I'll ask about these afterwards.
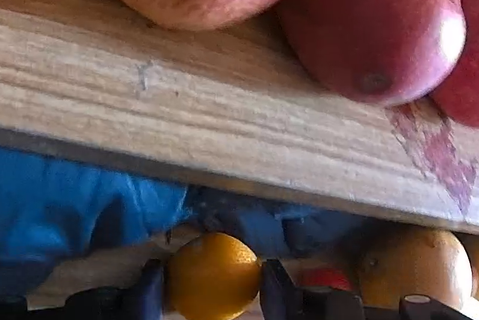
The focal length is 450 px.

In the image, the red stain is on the right.
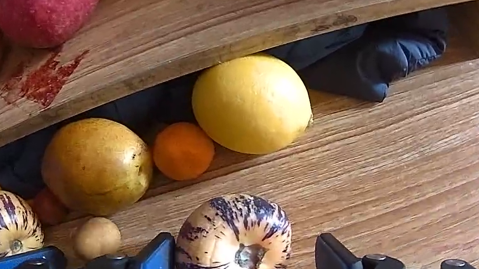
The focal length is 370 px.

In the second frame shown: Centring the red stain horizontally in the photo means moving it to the right.
